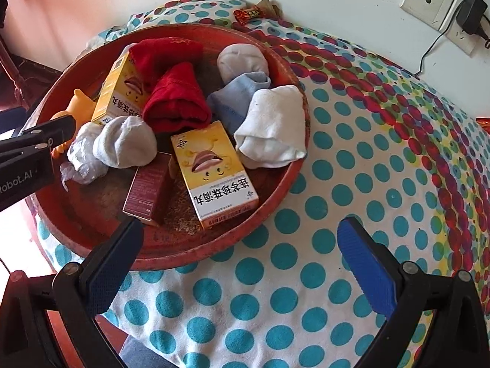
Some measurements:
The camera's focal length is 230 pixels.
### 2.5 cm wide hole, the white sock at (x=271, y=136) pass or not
No

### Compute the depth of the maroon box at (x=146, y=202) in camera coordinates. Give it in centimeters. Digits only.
17.4

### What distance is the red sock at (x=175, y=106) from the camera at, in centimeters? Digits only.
19.3

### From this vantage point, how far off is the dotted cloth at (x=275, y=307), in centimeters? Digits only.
16.2

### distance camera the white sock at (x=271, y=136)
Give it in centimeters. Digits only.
17.2

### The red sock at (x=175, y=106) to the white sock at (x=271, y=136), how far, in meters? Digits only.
0.087

